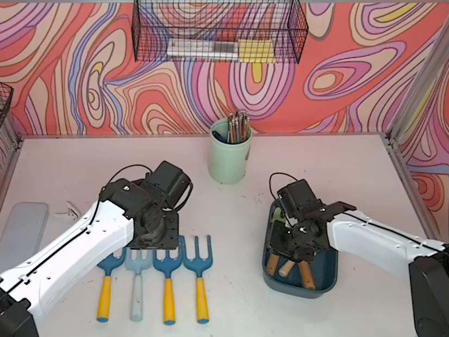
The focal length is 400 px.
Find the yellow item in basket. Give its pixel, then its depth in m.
(263, 49), 0.936 m
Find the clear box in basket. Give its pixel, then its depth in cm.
(193, 49), 83.5 cm
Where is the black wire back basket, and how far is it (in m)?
(212, 17), 0.983 m
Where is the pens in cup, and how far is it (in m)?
(238, 122), 1.011 m
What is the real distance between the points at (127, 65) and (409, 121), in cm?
84.9
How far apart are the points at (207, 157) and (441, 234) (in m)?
0.657
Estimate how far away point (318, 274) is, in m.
0.934
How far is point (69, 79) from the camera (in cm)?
111.8
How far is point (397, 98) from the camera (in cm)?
117.1
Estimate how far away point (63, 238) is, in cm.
50.7
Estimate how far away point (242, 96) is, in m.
1.170
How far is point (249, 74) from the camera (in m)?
1.116
